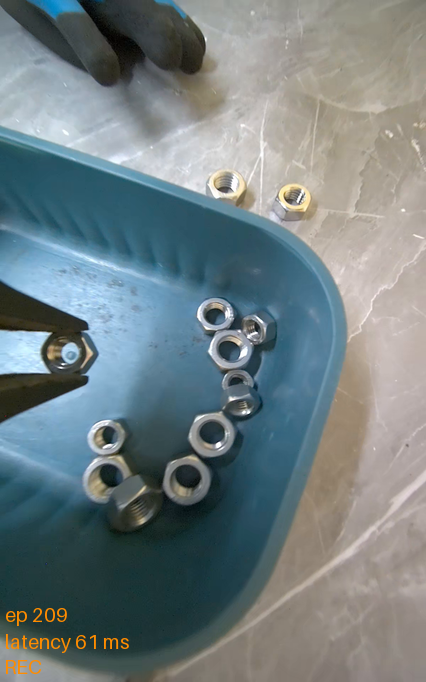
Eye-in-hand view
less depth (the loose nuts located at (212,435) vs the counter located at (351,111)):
the loose nuts
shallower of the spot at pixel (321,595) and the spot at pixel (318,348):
the spot at pixel (318,348)
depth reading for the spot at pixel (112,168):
113 mm
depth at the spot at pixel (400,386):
162 mm
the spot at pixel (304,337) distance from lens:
116 mm
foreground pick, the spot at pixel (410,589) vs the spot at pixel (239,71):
the spot at pixel (410,589)
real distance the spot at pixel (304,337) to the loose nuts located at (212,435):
77 mm
